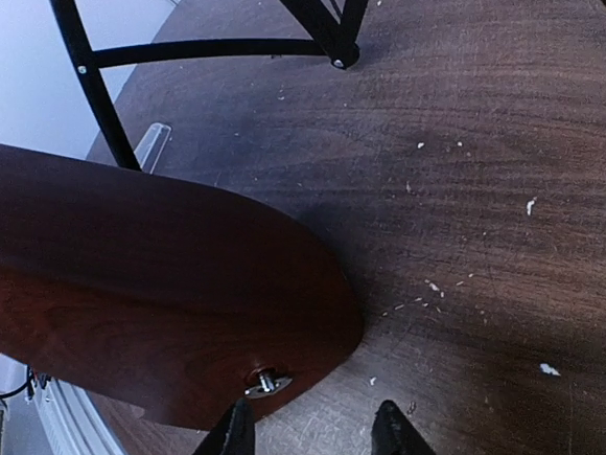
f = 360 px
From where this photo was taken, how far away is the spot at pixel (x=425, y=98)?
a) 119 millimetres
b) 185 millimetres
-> b
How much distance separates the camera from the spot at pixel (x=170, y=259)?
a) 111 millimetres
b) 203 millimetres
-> a
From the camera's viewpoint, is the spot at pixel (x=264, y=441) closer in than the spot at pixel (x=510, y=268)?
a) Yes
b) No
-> b
